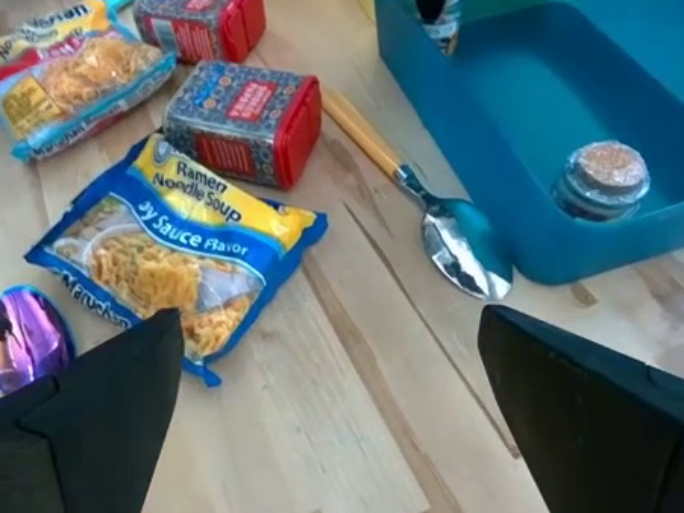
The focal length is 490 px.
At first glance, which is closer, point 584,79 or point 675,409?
point 675,409

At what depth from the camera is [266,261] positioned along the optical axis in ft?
0.83

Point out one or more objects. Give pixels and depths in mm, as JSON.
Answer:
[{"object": "ramen packet", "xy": [172, 254], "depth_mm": 251}, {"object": "jar", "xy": [607, 179], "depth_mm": 239}]

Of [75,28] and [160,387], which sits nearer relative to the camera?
[160,387]

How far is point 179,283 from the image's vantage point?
24.4 centimetres

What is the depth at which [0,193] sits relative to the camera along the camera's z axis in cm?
31.9

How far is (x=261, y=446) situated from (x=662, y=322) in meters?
0.21

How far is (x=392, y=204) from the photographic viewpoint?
30.9 centimetres

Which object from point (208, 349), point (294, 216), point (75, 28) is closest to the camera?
point (208, 349)

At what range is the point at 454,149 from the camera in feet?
1.02

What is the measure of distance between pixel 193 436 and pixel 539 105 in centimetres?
30.7

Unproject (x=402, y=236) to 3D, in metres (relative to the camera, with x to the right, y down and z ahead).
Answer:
(0.035, -0.012, 0.297)

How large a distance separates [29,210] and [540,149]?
33.8 cm

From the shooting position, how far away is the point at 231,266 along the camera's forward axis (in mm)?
247

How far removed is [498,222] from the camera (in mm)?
285

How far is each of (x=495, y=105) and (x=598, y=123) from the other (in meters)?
0.07

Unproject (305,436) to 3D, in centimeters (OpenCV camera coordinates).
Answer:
(-1.8, 8.5, 23.5)

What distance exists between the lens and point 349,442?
0.23m
